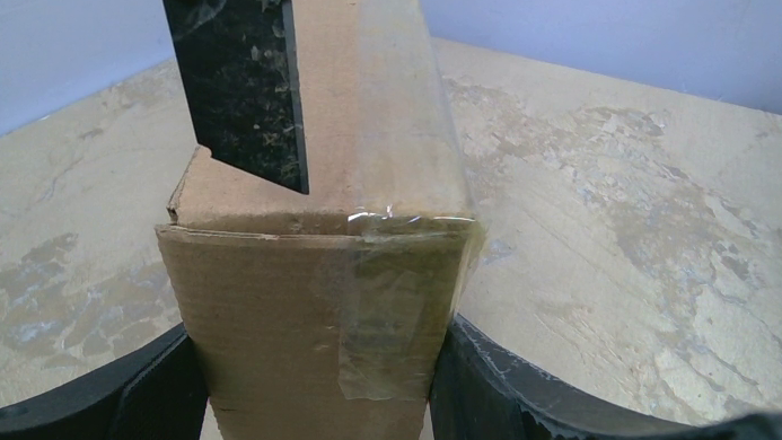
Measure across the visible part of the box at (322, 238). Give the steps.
Actual size ≈ 6.3 cm
Endpoints: (171, 279), (469, 200)
Size in pixels = √((469 − 171)² + (279 − 200)²) = 308 px
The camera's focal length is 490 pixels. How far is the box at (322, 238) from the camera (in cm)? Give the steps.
Distance from the camera = focal length × actual size ÷ size in pixels = 490 × 6.3 ÷ 308 = 10.0 cm
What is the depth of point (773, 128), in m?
0.48
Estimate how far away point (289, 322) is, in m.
0.11
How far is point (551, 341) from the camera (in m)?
0.29
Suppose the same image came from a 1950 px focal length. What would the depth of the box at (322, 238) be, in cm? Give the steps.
Distance from the camera = focal length × actual size ÷ size in pixels = 1950 × 6.3 ÷ 308 = 39.9 cm
